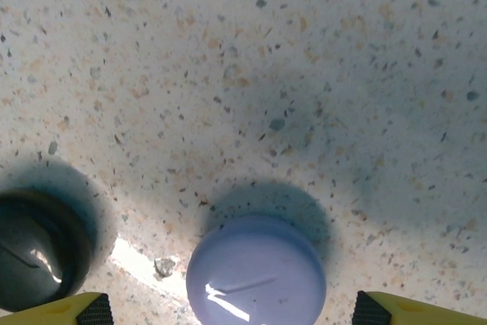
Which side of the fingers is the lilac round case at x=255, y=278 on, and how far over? Right by 0.8cm.
